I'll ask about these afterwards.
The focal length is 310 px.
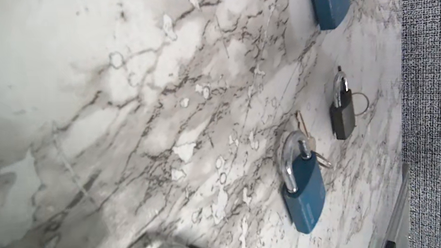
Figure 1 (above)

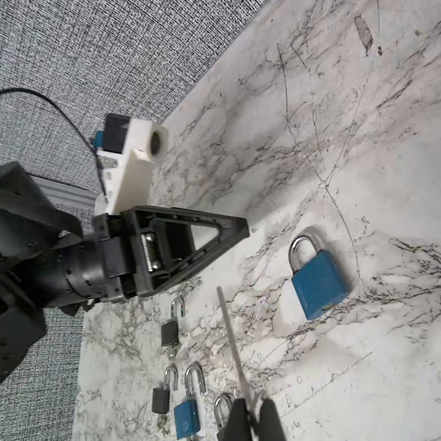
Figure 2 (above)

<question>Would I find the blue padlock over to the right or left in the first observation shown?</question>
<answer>right</answer>
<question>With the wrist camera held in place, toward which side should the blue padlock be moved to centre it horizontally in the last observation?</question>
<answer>left</answer>
